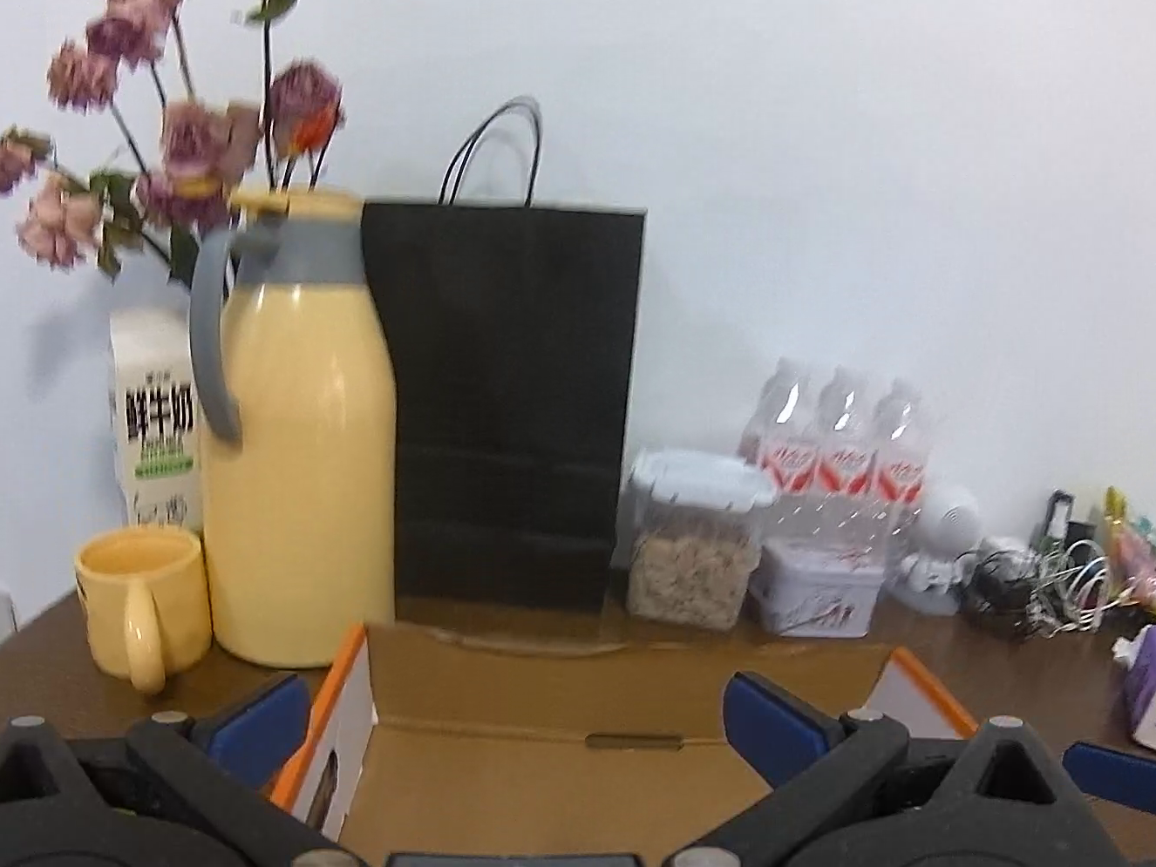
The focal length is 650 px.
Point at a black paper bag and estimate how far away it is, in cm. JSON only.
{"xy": [505, 310], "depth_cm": 48.2}
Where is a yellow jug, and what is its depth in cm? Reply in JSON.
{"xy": [292, 369], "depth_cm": 36.6}
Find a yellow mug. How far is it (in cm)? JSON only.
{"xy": [141, 581], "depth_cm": 35.3}
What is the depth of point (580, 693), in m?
0.361
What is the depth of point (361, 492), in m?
0.416
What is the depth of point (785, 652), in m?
0.355
